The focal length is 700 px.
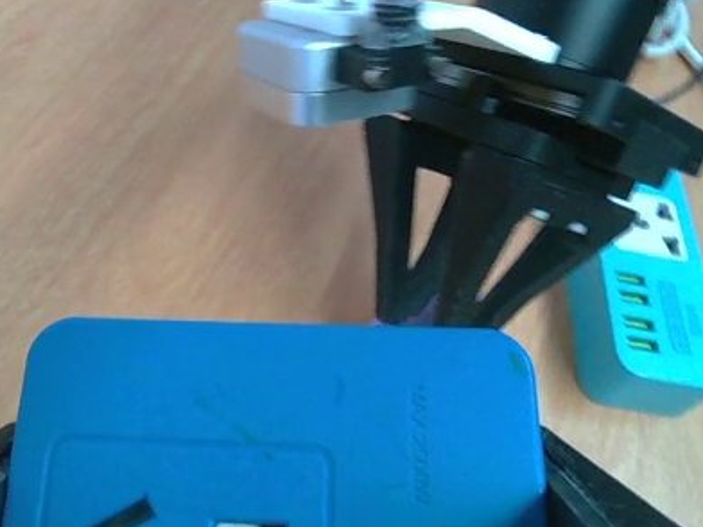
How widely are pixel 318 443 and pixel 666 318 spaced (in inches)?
10.55

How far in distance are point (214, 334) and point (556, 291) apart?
0.28 metres

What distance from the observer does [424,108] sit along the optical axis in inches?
8.83

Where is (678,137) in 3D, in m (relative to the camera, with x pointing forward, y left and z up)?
(0.210, -0.093, 0.037)

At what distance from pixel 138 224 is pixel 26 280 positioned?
55mm

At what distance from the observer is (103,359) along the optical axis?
0.263 feet

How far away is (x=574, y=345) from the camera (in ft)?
1.08

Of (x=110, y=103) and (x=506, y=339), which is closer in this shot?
(x=506, y=339)

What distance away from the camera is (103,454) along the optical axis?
0.253ft

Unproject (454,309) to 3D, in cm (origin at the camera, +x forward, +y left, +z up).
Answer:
(23.2, -3.2, -1.4)

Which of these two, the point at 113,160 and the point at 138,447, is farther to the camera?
the point at 113,160

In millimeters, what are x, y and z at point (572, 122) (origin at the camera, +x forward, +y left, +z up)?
(202, -61, 40)

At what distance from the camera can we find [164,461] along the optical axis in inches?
3.04

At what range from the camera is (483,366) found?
0.08 metres

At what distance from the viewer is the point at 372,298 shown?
320mm

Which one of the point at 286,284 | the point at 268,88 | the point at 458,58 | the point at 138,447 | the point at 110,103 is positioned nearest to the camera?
the point at 138,447

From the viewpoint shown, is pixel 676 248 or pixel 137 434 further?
pixel 676 248

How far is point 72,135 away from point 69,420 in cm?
28.6

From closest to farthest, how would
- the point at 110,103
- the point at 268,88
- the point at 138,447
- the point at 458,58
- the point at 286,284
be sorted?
the point at 138,447
the point at 268,88
the point at 458,58
the point at 286,284
the point at 110,103

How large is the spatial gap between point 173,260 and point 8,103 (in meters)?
0.12

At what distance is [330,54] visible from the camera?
173 mm

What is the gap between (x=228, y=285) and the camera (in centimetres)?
30.7
